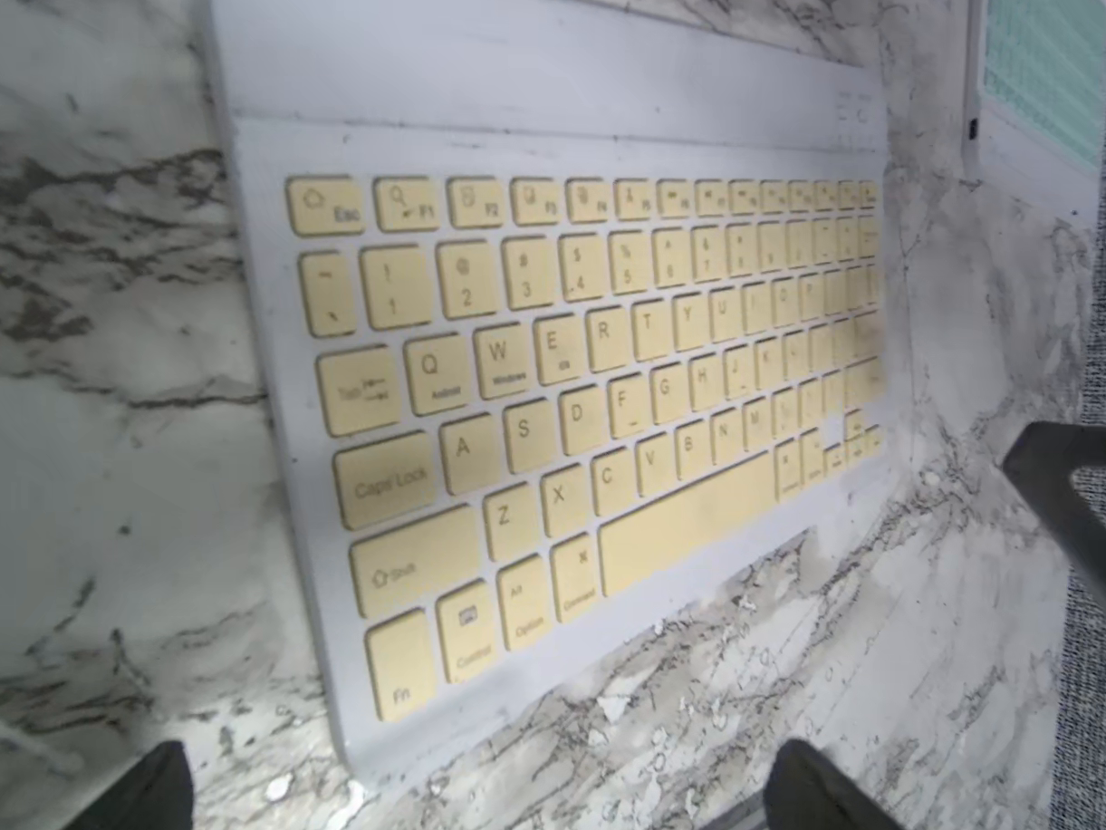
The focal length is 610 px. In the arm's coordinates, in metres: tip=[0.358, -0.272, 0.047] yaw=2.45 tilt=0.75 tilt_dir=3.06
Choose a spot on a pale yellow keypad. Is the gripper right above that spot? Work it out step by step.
Pale yellow keypad: pixel (327, 210)
Where the gripper would land: (366, 684)
Offset right in the picture ≈ -0.007 m
Offset up in the picture ≈ 0.087 m
Picture right, in the arm's axes = (cos(yaw), sin(yaw)) = (cos(2.45), sin(2.45)) = (-0.770, 0.638)
Picture up, in the arm's axes = (-sin(yaw), cos(yaw)) = (-0.638, -0.770)
Move = offset right * picture right + offset up * picture up = -0.007 * (-0.770, 0.638) + 0.087 * (-0.638, -0.770) = (-0.050, -0.071) m
New position = tip + move = (0.358, -0.272) + (-0.050, -0.071) = (0.308, -0.343) m
Distance to move = sqrt((-0.050)^2 + (-0.071)^2) = 0.087 m
Lined up (within 0.02 m)? 0.087 >= 0.02, so no
